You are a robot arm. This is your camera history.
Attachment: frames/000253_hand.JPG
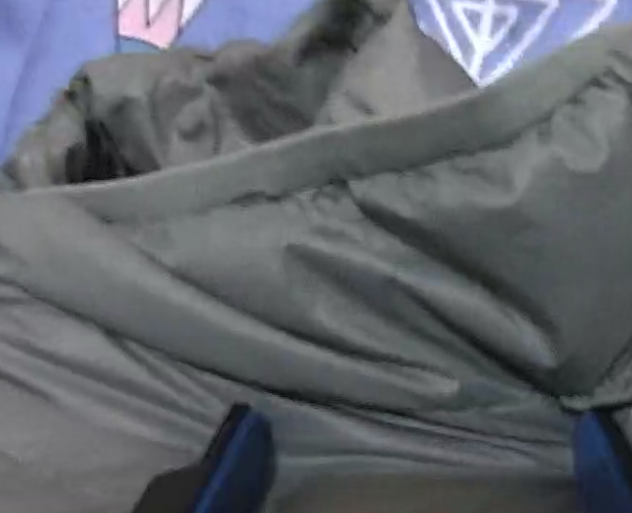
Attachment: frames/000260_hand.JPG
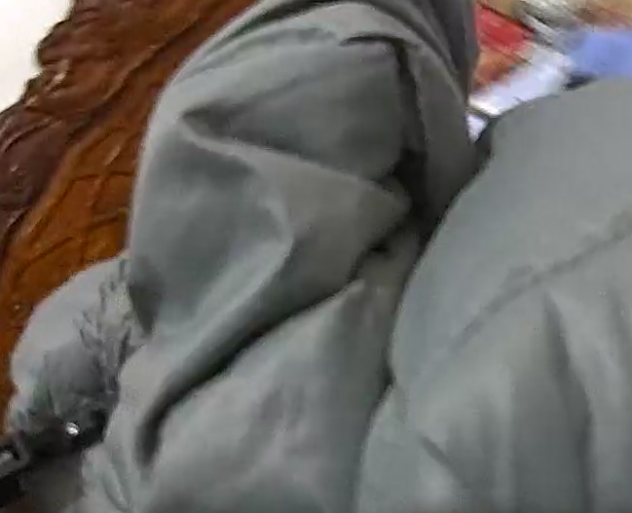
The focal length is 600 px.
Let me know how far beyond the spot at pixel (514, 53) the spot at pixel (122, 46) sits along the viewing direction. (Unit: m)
0.247
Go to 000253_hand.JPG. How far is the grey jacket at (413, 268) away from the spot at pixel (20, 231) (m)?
0.100
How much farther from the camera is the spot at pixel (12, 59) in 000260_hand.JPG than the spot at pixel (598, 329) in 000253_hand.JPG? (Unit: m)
0.811
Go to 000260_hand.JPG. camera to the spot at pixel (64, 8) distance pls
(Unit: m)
0.949
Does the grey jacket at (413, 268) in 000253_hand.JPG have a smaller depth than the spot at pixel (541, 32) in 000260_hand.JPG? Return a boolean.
true
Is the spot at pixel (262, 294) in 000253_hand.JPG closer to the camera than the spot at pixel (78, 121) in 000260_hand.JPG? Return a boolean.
true
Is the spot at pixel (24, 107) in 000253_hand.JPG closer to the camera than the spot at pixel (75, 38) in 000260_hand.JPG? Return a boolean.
true
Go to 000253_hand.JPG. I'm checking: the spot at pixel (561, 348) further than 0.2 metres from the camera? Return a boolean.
false
